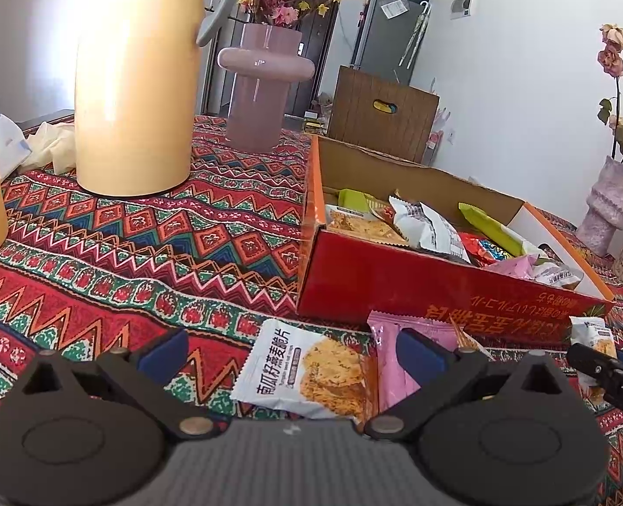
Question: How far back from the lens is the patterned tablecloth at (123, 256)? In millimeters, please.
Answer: Around 220 millimetres.

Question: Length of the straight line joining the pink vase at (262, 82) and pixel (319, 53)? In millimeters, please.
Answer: Around 4391 millimetres.

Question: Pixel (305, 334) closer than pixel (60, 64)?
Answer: Yep.

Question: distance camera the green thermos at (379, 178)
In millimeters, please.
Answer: Not in the image.

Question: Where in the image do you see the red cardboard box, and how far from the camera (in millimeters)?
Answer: (384, 282), 197 millimetres

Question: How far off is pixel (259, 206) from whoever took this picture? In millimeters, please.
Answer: Around 329 millimetres.

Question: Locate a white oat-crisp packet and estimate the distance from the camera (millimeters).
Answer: (306, 369), 166 millimetres

